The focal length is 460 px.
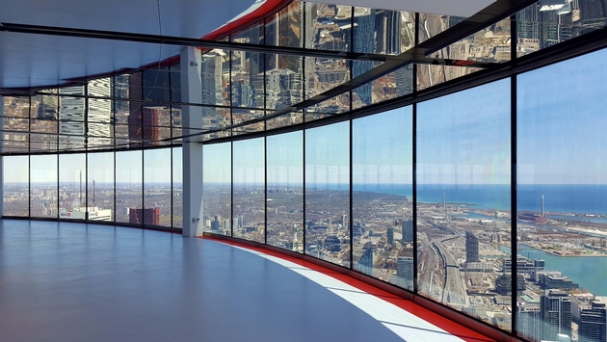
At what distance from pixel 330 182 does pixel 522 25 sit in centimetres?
825

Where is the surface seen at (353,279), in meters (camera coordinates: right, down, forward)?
(1.16, 2.54, 10.71)

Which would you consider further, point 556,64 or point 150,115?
point 150,115

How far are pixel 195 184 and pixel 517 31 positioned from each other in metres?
14.3

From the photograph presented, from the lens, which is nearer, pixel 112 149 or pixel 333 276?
pixel 333 276

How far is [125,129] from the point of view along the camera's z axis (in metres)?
14.9

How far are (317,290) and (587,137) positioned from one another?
18.5 feet

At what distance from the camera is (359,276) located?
1066cm

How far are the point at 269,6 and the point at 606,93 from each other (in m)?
6.43

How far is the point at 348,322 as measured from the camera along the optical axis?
24.2 feet

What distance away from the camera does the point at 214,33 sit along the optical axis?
11625 millimetres

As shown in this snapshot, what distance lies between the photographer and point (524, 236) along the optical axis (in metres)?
6.53

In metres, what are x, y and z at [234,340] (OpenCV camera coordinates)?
(-0.97, 2.40, 6.48)

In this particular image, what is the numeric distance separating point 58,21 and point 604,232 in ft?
25.4

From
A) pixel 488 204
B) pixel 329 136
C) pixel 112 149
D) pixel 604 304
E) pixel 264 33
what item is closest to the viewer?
pixel 604 304

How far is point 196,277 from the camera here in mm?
10492

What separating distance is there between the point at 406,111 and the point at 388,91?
1.44m

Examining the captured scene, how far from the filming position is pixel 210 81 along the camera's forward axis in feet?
28.9

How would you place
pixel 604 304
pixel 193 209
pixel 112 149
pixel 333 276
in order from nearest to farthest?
1. pixel 604 304
2. pixel 333 276
3. pixel 193 209
4. pixel 112 149

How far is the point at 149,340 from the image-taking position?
6.46m

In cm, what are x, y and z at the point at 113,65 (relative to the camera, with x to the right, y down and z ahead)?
(-354, -197, 854)

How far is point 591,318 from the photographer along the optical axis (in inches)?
236
